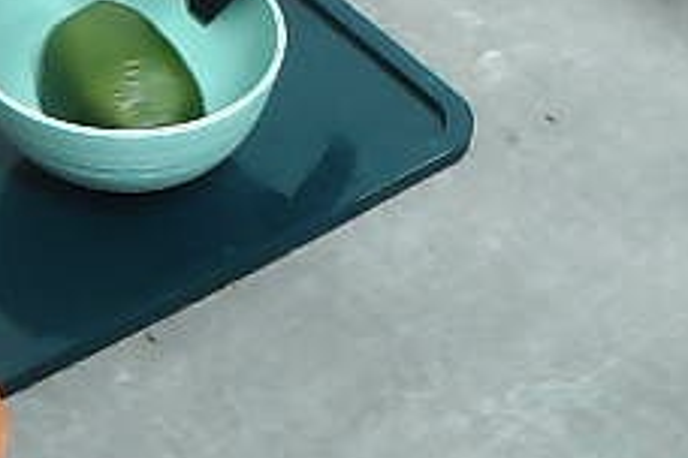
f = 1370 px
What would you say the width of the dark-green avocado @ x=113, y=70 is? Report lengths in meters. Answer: 0.058
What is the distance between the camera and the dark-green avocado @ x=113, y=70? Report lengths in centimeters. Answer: 52.9
